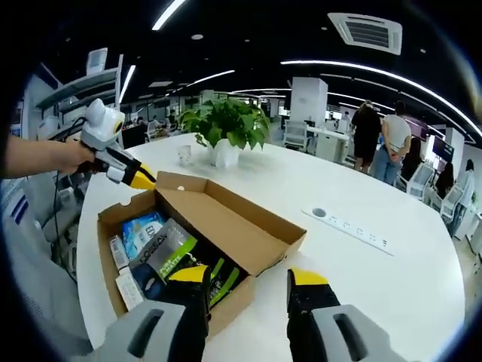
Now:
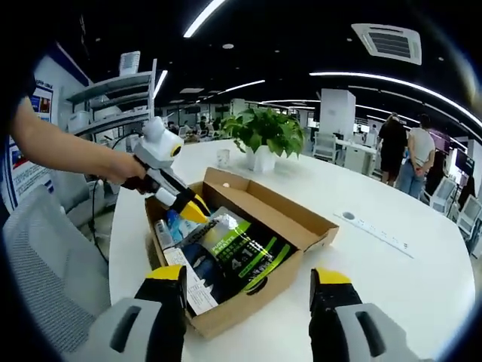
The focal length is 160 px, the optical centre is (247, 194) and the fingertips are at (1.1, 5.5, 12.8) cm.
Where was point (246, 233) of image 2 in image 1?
[191, 253]
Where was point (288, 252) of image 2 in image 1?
[237, 278]
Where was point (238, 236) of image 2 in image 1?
[184, 256]
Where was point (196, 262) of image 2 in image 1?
[146, 285]
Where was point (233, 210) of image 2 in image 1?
[181, 223]
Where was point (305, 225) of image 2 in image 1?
[268, 230]
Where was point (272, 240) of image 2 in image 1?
[219, 262]
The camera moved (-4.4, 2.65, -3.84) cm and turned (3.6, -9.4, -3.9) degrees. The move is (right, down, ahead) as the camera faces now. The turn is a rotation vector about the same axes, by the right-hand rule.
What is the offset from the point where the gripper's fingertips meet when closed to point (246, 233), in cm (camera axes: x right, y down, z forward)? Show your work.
Match in image 1: (191, 253)
Lens distortion: too large to triangulate
Depth by eye ≈ 23.5 cm
Right of the camera ≈ -0.2 cm
Down from the camera ≈ 5.9 cm
From the fingertips = (right, down, depth) - fingertips = (-0.2, 5.9, 23.5) - (1.1, 5.5, 12.8) = (-1.3, 0.4, 10.7) cm
Between the fingers? no
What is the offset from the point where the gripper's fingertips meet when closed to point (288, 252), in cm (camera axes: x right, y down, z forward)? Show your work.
Match in image 1: (237, 278)
Lens distortion: too large to triangulate
Depth by eye ≈ 19.2 cm
Right of the camera ≈ 5.3 cm
Down from the camera ≈ 7.5 cm
From the fingertips = (right, down, depth) - fingertips = (5.3, 7.5, 19.2) - (1.1, 5.5, 12.8) = (4.2, 2.0, 6.4) cm
Between the fingers? no
